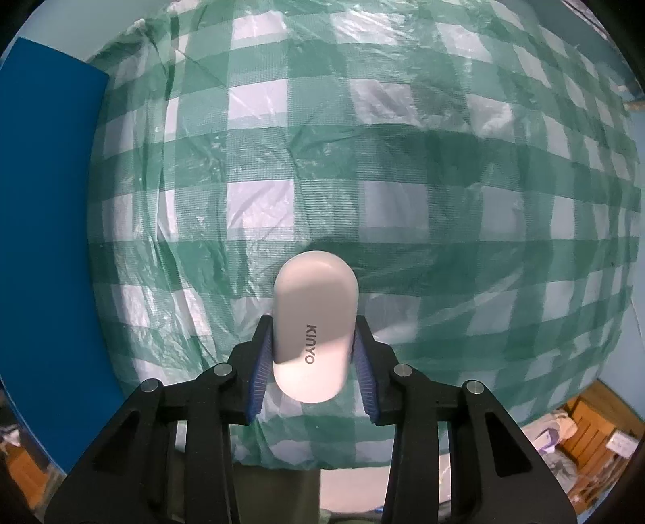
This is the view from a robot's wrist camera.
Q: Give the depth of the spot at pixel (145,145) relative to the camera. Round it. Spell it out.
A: twelve centimetres
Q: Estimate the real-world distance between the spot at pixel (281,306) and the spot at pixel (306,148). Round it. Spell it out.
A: eight centimetres
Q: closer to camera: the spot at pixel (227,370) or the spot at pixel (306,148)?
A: the spot at pixel (227,370)
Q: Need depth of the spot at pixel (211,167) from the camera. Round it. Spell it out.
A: twelve centimetres
